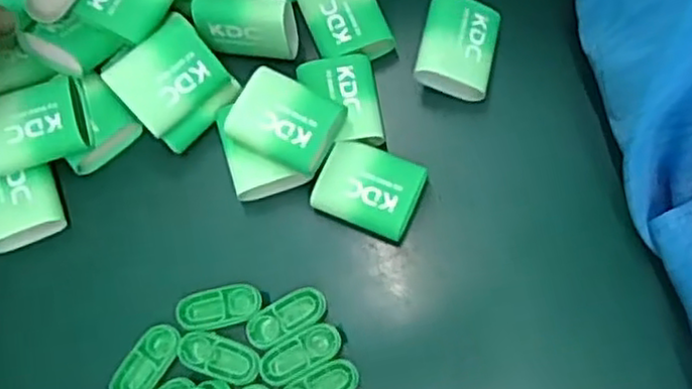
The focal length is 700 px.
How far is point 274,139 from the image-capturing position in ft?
0.970

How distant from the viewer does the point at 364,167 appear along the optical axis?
304mm

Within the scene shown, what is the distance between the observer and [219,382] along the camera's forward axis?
290 millimetres

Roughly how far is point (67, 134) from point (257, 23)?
3.66 inches

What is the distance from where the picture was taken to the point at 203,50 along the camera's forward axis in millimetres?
307

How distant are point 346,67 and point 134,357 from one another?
0.500 feet

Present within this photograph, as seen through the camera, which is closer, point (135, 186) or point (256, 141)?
point (256, 141)

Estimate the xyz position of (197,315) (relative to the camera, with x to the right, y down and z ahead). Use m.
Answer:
(-0.060, 0.050, 0.301)

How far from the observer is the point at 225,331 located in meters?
0.303

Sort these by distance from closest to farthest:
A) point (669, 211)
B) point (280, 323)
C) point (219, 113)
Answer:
point (669, 211) < point (280, 323) < point (219, 113)

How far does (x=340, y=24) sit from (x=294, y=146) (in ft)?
0.227

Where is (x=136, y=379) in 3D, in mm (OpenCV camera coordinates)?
(-83, 75, 297)

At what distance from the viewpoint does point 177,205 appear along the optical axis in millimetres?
329

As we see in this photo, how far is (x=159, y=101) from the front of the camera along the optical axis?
304mm

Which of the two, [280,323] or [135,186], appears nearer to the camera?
[280,323]

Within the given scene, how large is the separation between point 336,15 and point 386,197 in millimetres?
91

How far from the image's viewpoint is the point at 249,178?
30.8cm

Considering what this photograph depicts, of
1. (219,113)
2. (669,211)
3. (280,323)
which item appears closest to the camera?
(669,211)

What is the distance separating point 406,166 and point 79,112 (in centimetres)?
14.2

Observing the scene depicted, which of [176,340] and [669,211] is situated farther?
[176,340]

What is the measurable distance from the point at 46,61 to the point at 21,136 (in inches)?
1.61

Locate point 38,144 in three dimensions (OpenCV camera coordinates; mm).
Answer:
(-127, -22, 309)

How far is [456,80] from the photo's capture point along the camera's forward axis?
31.1cm
